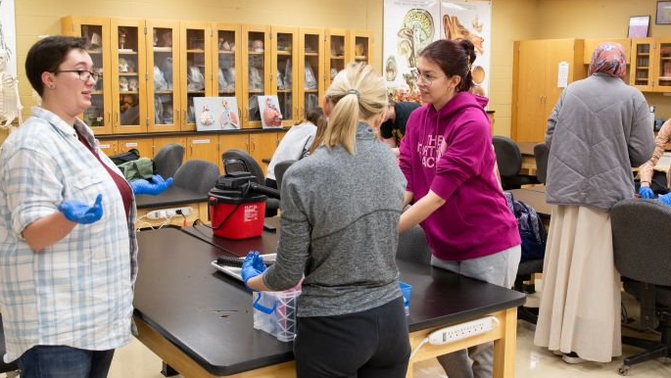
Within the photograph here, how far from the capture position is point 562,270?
149 inches

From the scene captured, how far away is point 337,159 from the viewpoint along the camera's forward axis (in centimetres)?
187

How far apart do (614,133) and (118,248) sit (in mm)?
2429

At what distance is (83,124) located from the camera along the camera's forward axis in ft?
7.17

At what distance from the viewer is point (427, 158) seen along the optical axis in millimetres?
2859

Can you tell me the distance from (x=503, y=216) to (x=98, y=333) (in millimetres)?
1551

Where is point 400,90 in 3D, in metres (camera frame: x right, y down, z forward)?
(0.66, -1.00, 7.40)

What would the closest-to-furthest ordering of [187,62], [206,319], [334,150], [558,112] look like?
[334,150] → [206,319] → [558,112] → [187,62]

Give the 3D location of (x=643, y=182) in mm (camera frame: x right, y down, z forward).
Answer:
(1907, -39, 4447)

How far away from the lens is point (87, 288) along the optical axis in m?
2.00

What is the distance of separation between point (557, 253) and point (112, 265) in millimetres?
2535

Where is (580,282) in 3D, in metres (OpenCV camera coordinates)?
(1.27, 0.48, 3.74)

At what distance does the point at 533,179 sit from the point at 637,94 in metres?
4.27

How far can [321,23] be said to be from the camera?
30.7 feet

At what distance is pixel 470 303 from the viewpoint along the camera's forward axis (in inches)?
94.5

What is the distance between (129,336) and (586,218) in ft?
7.97

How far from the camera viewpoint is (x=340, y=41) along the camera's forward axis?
9178mm

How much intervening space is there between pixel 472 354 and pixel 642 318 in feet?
4.19

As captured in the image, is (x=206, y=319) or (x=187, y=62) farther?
(x=187, y=62)

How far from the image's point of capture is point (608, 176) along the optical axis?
3.54 meters

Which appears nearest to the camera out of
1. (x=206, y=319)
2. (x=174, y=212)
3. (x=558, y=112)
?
(x=206, y=319)

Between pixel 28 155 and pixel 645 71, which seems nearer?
pixel 28 155

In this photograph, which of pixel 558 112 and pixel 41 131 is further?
pixel 558 112
